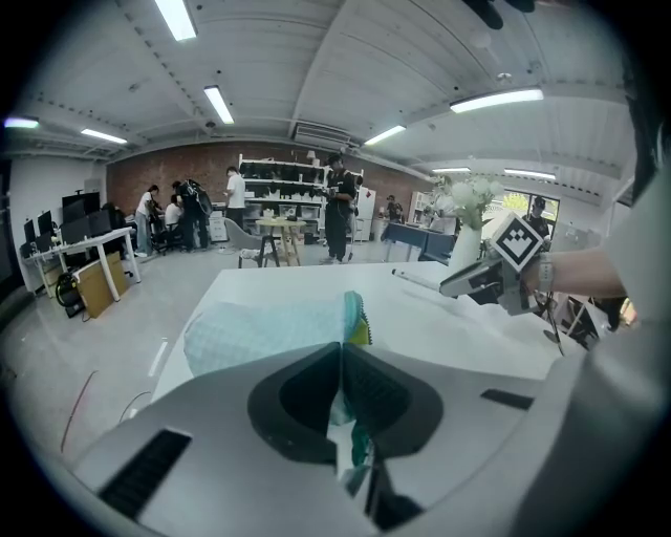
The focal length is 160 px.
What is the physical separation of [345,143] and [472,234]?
4.31 meters

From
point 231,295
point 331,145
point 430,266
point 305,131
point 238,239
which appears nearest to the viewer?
point 231,295

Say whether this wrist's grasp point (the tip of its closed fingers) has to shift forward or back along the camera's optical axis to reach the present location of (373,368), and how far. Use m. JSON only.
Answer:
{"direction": "back", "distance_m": 0.025}

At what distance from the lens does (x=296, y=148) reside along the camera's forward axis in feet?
11.39

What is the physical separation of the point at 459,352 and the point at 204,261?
3200 mm

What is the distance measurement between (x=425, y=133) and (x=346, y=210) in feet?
9.16

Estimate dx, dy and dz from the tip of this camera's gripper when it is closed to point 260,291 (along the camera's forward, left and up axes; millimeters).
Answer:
(201, 172, 4)

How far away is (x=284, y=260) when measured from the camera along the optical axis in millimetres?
1761

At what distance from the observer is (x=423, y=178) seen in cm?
491.9

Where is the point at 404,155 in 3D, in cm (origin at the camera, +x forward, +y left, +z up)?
(402.7, -197.8, 339.1)

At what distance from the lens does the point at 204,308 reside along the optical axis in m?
0.23

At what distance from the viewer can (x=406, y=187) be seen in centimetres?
482.1

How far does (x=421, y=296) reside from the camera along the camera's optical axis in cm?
35.4

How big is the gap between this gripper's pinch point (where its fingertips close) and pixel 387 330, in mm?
158

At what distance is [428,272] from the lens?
51.2 centimetres

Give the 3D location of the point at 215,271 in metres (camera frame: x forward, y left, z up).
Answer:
(1.986, 1.812, -0.055)

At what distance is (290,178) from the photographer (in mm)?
3312

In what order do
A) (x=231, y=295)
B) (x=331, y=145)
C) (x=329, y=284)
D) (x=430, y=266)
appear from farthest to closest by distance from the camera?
(x=331, y=145)
(x=430, y=266)
(x=329, y=284)
(x=231, y=295)

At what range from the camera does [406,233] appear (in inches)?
84.38

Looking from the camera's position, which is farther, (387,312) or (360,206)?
(360,206)

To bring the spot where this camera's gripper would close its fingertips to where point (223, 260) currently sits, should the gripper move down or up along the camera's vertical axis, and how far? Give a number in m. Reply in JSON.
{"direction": "up", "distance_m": 0.168}

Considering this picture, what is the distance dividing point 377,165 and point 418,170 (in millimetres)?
1662

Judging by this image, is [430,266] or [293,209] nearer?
[430,266]

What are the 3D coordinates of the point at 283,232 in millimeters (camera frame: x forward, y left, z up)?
(1720, 626, 398)

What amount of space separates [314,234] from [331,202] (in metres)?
1.76

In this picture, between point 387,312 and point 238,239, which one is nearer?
point 387,312

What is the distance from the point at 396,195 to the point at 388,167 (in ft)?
3.12
